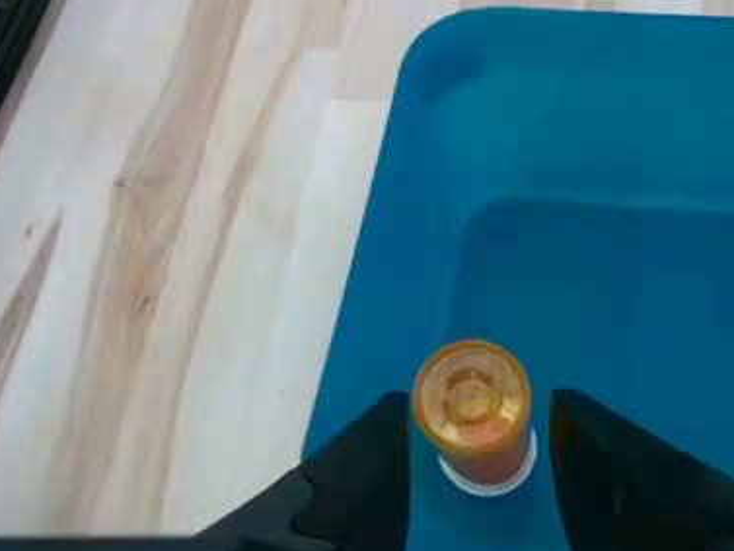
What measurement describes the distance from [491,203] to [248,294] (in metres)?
0.08

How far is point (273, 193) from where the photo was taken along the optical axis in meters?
0.22

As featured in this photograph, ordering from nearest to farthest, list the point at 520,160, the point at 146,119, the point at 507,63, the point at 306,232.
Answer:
the point at 507,63, the point at 520,160, the point at 306,232, the point at 146,119

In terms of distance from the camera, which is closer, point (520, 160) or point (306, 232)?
point (520, 160)

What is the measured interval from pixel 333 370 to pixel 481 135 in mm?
89

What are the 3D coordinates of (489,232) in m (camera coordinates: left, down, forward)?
(-0.038, -0.013, 0.192)

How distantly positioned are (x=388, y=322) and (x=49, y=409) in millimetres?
126

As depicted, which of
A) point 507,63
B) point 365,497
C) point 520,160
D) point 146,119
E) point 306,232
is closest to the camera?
point 365,497

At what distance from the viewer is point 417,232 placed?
0.16m

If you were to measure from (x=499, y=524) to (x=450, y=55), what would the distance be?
11.7 cm

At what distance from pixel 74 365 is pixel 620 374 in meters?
0.17

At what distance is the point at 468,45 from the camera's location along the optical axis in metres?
0.15

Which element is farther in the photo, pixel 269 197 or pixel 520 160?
pixel 269 197

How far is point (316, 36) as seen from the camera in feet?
0.79

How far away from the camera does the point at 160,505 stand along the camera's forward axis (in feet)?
0.60

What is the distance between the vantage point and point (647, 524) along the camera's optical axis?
6.6 centimetres

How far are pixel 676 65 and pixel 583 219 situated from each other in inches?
2.13

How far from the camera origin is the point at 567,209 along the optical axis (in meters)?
0.19

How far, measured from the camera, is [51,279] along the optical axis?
0.22m

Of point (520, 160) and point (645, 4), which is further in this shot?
point (645, 4)

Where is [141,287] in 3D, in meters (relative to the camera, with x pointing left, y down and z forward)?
(0.073, 0.004, 0.214)

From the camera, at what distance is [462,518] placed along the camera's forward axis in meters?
0.16

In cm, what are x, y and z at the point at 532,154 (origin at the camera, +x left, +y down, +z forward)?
(-4.8, -3.5, 18.2)
